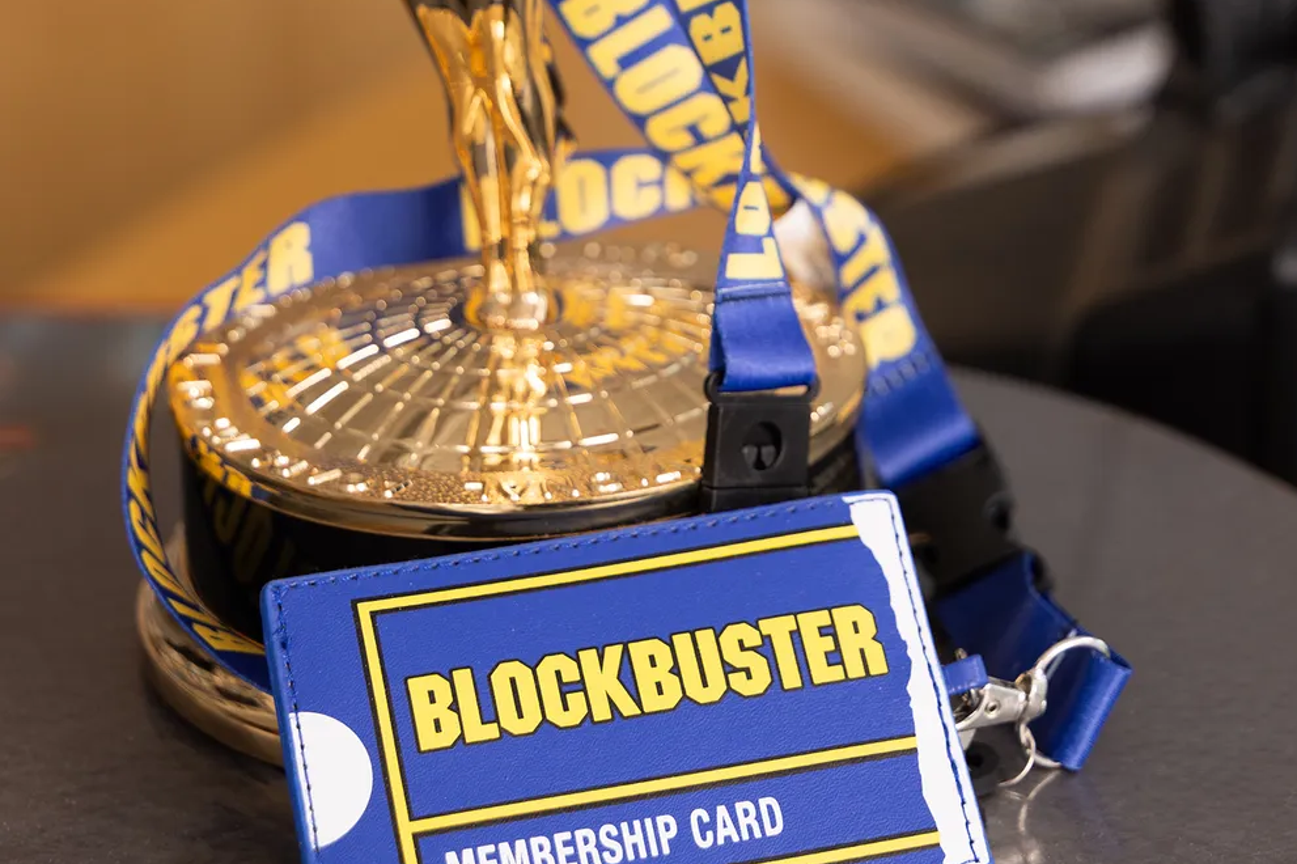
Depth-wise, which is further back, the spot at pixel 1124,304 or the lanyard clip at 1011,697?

The spot at pixel 1124,304

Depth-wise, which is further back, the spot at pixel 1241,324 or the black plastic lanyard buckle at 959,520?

The spot at pixel 1241,324

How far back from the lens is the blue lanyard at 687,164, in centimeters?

About 67.8 cm

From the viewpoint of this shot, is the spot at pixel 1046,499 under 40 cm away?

No

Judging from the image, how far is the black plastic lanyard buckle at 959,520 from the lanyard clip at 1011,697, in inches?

About 2.2 in

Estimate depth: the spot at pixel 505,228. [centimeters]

About 66.4 cm

